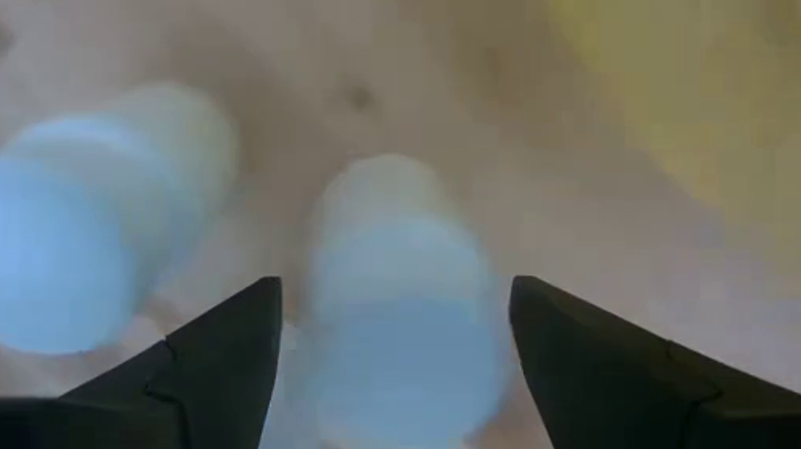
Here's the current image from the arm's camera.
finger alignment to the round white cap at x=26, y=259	Left by 6.2 cm; up by 2.0 cm.
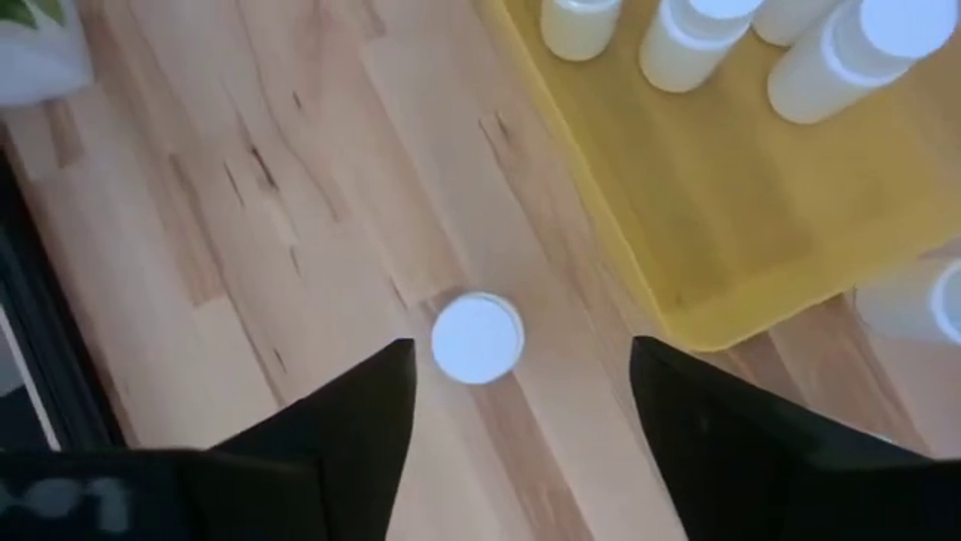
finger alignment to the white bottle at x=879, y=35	Right by 14.3 cm; up by 7.9 cm.
